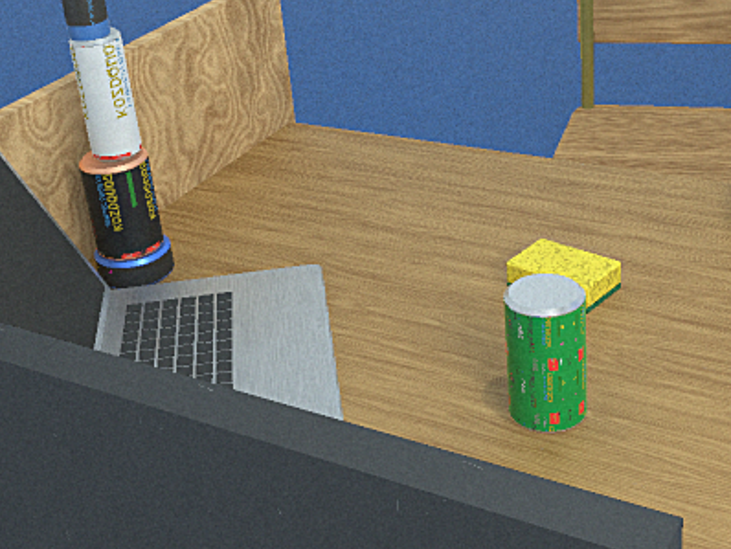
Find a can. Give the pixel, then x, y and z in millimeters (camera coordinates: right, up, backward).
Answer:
(546, 353), at (146, -64, -1018)

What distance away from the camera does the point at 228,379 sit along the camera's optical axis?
45.38 inches

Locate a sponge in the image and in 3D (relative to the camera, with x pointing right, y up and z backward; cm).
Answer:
[568, 263], at (20.1, 1.1, -124.9)

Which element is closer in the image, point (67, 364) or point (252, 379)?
point (67, 364)

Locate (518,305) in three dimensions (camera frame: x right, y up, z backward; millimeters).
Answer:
(123, -25, -1012)

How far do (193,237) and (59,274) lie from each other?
0.249 metres

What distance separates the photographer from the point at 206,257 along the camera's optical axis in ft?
4.577

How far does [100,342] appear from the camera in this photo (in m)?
1.229

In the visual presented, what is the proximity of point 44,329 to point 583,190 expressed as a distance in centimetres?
65.5

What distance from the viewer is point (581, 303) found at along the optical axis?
3.321ft

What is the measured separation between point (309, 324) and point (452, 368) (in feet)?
0.513

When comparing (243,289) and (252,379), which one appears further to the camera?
(243,289)

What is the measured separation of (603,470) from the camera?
101.3cm

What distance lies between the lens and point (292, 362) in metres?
1.169

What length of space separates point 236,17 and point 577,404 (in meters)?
0.763

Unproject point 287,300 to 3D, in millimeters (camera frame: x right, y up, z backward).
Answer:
(-80, -26, -1272)

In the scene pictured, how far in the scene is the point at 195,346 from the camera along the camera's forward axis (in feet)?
3.971

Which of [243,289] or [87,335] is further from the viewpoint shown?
[243,289]

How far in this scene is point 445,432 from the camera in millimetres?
1075
